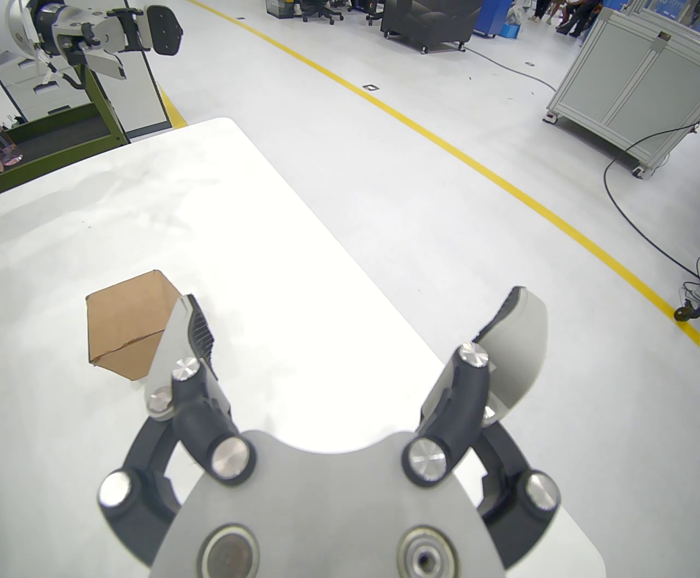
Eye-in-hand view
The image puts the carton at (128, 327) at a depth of 25.5 cm.
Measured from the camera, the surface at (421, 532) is 4.6 cm away.
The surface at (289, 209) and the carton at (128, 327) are 30.1 cm apart.
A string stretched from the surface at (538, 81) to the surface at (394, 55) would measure 176.8 cm.
